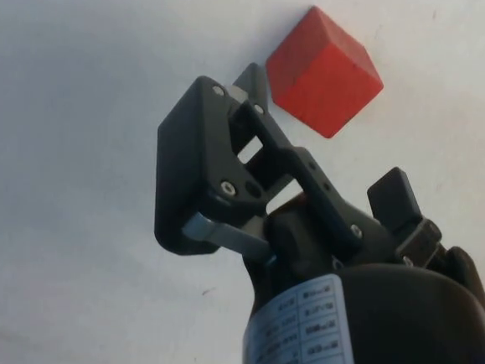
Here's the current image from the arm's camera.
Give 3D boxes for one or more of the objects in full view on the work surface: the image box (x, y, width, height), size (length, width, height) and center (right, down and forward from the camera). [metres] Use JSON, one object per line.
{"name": "red cube", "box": [266, 7, 118, 131], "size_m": [0.051, 0.048, 0.057], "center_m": [0.050, -0.071, 0.324]}

